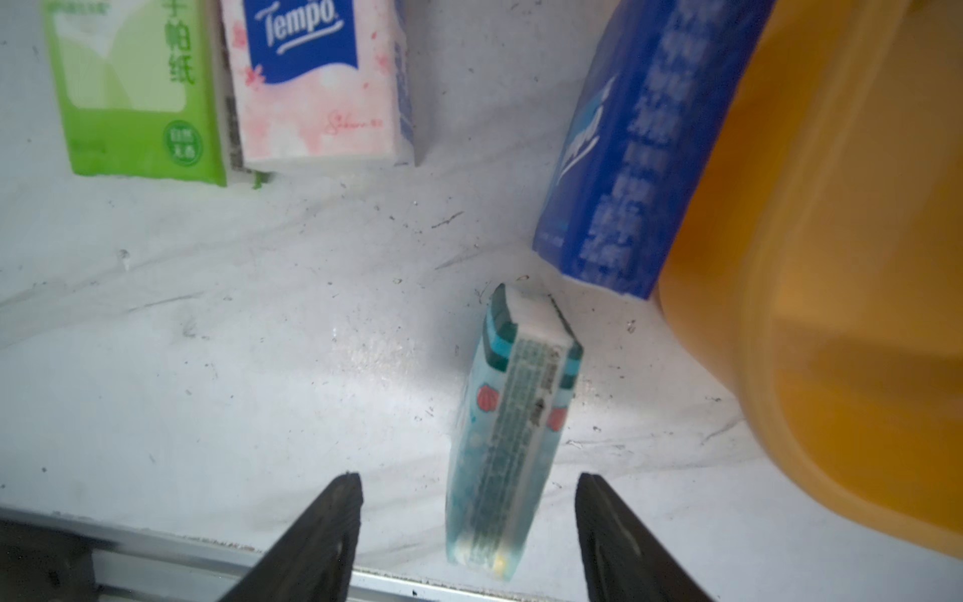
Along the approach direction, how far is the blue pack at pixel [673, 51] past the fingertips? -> 1.0 in
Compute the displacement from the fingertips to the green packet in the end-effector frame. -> 4.1 in to the left, 3.9 in up, 2.3 in forward
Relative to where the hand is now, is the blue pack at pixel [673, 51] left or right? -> right
